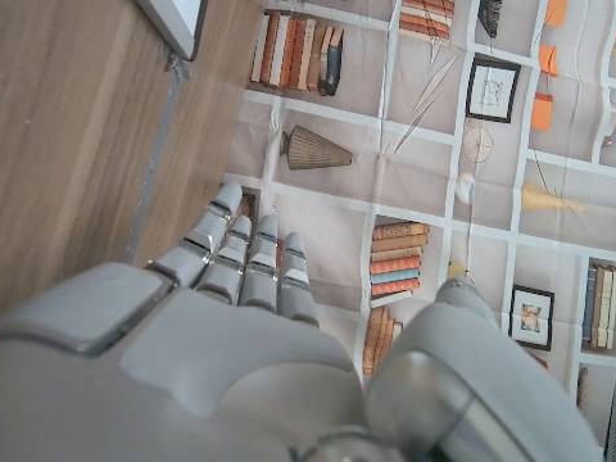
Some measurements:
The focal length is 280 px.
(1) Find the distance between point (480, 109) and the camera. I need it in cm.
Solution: Around 58.5 centimeters.
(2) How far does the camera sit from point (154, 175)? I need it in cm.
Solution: Around 24.0 centimeters.
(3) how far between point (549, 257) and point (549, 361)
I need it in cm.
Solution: Around 19.3 centimeters.
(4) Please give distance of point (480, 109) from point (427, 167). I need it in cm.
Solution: Around 15.4 centimeters.
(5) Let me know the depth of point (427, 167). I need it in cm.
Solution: Around 56.4 centimeters.
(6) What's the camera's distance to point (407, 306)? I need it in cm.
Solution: Around 53.9 centimeters.
